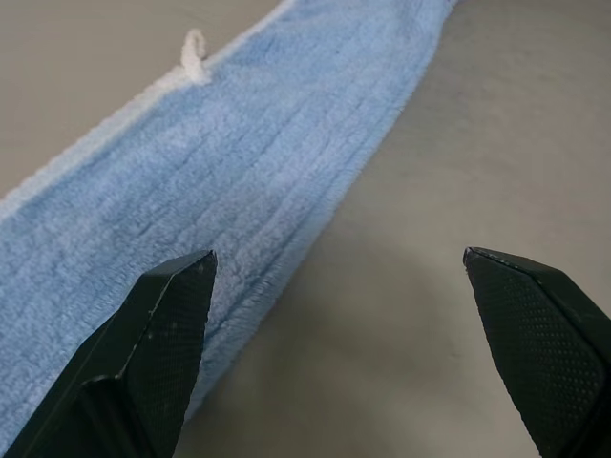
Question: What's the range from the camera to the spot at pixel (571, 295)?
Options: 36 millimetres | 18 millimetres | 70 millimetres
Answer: 70 millimetres

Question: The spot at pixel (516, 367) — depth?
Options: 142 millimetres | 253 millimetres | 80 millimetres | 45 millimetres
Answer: 80 millimetres

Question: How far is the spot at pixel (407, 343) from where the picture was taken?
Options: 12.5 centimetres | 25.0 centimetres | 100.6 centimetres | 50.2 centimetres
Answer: 12.5 centimetres

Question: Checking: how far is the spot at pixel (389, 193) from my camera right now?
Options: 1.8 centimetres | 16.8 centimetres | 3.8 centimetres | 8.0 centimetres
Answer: 16.8 centimetres

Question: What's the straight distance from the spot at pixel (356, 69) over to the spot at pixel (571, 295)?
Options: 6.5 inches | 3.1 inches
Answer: 6.5 inches

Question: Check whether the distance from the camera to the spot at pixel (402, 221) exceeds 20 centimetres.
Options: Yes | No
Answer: No

